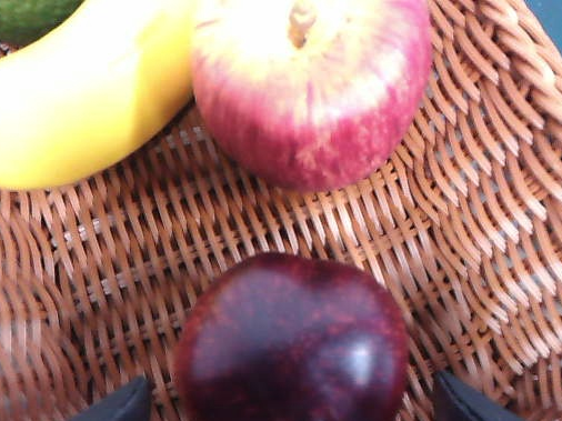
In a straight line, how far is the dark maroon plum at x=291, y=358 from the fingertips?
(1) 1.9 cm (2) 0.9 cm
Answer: (1)
